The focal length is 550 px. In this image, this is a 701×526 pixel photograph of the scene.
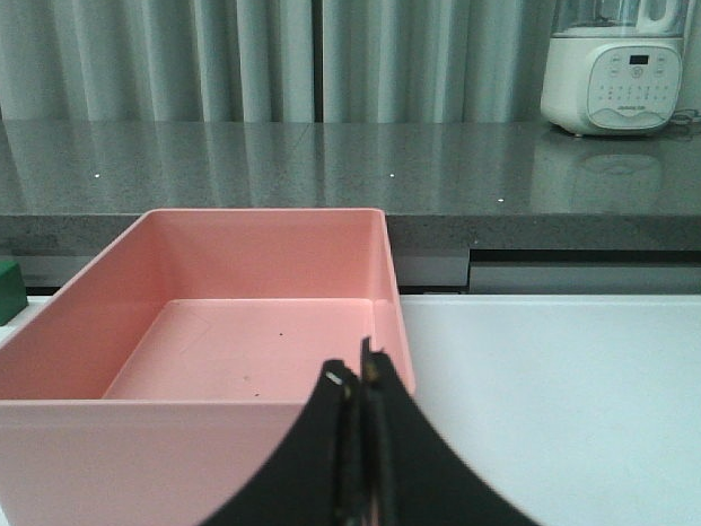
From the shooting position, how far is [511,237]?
587 millimetres

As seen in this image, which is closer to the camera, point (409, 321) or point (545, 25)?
point (409, 321)

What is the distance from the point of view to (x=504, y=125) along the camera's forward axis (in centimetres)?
110.7

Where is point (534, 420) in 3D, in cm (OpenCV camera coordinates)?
(13.7, 11.7, 42.2)

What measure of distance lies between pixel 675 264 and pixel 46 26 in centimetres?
121.2

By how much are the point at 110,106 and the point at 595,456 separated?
1.13 m

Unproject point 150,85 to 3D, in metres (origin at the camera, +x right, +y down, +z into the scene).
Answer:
(-0.409, -0.364, 1.134)

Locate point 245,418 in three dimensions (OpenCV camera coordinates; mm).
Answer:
(-53, 78, 282)

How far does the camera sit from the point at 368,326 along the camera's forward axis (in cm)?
54.3

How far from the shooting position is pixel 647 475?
1.220ft

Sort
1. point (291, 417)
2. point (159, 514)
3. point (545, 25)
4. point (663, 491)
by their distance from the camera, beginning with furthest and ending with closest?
point (545, 25), point (663, 491), point (159, 514), point (291, 417)

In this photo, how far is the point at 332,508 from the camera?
66mm

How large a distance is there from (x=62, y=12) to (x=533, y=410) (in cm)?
117.4

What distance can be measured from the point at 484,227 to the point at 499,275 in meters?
0.06

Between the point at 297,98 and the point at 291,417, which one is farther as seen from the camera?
the point at 297,98

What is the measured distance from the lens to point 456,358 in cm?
49.9

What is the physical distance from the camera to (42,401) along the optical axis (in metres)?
0.28

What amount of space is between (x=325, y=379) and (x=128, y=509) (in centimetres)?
26.5

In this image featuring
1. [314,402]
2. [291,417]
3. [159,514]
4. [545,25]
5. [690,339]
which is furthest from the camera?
[545,25]

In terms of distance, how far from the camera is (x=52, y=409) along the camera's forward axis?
0.915 ft

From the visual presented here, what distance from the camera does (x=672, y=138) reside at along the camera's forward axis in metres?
0.97

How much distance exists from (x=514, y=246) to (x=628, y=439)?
237 millimetres

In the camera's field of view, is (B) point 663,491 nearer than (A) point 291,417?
No
